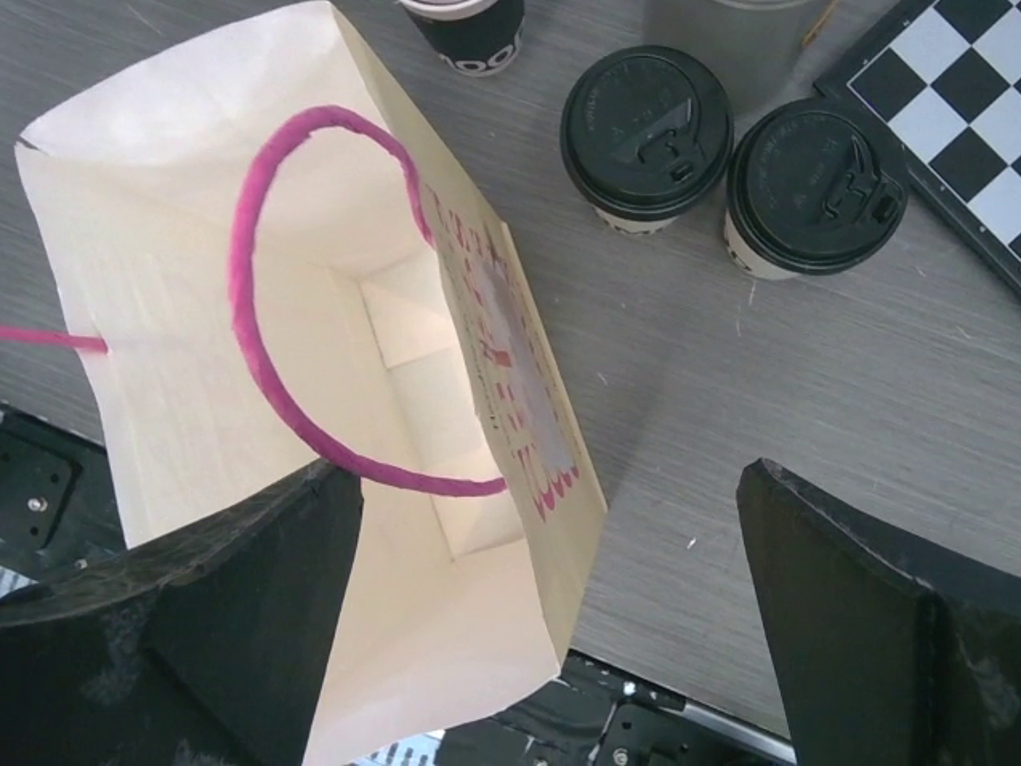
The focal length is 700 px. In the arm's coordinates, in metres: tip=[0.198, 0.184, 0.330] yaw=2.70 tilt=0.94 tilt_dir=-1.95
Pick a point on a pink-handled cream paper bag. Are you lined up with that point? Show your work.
Pink-handled cream paper bag: at (181, 189)
Going straight down, the gripper lands at: (595, 446)
Gap right in the picture ≈ -0.153 m
Gap up in the picture ≈ 0.104 m
Picture right, in the arm's axes = (cos(yaw), sin(yaw)) = (cos(2.70), sin(2.70)) = (-0.904, 0.427)
Picture up, in the arm's axes = (-sin(yaw), cos(yaw)) = (-0.427, -0.904)
Move = gap right * picture right + gap up * picture up = -0.153 * (-0.904, 0.427) + 0.104 * (-0.427, -0.904) = (0.094, -0.159) m
New position = tip + move = (0.198, 0.184) + (0.094, -0.159) = (0.292, 0.025) m
Length of the move = sqrt(0.094^2 + (-0.159)^2) = 0.185 m
Lined up (within 0.02 m)? 0.185 >= 0.02, so no
